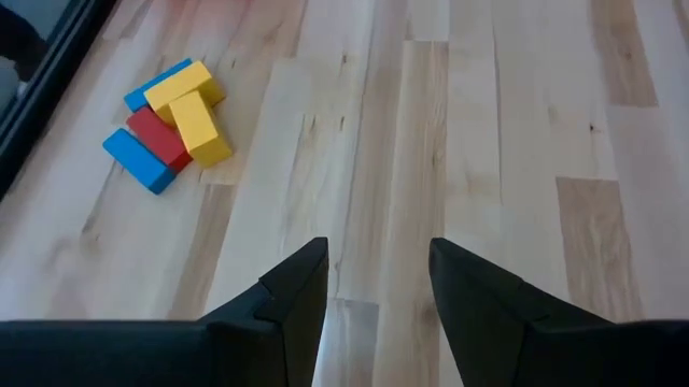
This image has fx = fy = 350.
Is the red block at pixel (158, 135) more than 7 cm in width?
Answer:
No.
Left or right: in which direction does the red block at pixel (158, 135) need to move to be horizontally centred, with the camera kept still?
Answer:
Right.
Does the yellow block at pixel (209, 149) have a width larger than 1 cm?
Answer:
Yes.
